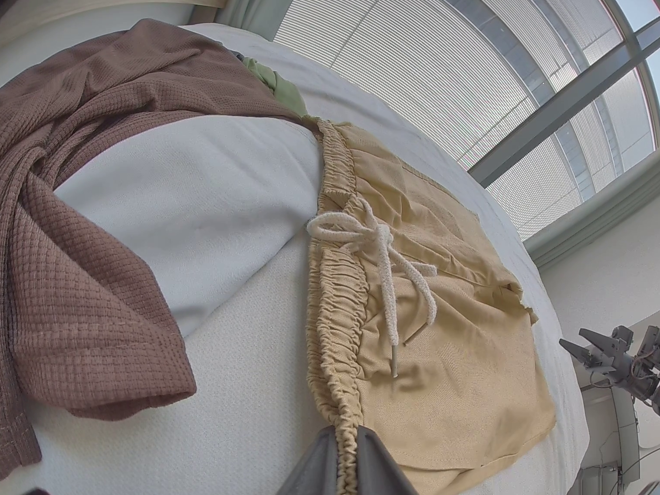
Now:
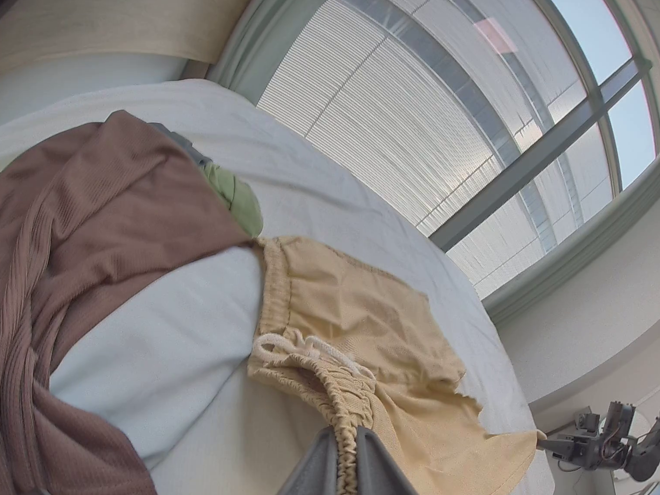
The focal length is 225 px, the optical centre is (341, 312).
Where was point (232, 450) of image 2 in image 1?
[297, 322]
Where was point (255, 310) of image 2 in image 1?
[316, 174]
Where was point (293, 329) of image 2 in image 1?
[361, 198]
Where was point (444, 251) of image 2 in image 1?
[482, 186]
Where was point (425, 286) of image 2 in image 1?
[472, 208]
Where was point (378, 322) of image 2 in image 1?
[438, 220]
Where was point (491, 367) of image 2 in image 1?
[539, 301]
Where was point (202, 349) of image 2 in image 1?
[261, 187]
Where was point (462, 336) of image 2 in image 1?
[512, 263]
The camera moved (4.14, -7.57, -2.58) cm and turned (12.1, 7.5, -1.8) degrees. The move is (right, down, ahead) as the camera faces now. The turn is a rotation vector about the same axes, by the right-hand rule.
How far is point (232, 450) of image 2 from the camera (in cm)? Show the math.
Match in image 1: (297, 322)
Lens distortion: too large to triangulate
Depth ≈ 14.7 cm
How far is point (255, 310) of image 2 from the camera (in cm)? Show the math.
Match in image 1: (316, 174)
Lens distortion: too large to triangulate
Depth ≈ 20.8 cm
